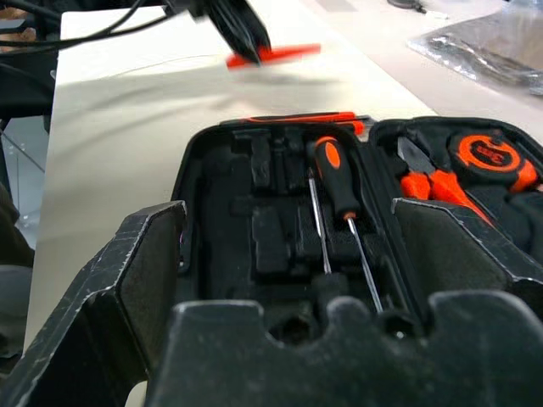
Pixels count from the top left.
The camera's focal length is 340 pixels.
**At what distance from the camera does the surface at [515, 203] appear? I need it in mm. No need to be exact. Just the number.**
231

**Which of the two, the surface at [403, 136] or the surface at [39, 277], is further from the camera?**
surface at [403, 136]

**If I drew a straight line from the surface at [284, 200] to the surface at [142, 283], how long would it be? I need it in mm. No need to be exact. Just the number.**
186

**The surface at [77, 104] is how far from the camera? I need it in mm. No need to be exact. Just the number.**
348

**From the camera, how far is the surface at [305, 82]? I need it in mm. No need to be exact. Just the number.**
381

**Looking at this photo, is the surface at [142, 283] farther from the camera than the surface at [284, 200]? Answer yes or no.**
no

